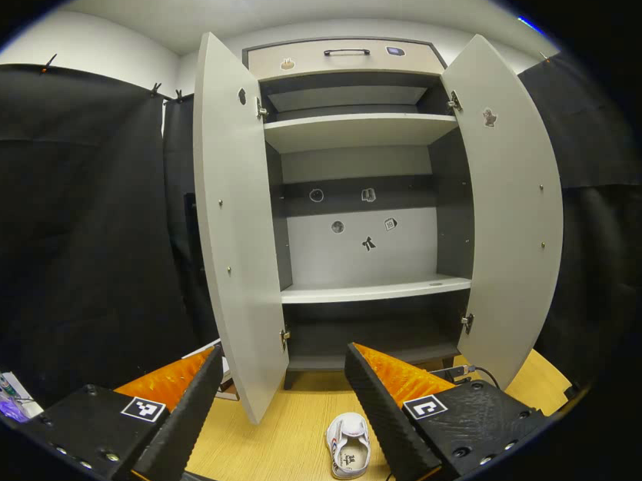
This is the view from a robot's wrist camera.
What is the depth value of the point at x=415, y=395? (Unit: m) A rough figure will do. 0.08m
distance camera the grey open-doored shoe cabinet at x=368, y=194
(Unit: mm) 680mm
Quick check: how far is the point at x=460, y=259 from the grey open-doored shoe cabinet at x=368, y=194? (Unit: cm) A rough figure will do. 32cm
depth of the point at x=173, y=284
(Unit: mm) 861mm
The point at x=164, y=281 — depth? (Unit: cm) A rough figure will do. 82cm
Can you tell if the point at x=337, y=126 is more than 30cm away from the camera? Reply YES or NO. YES
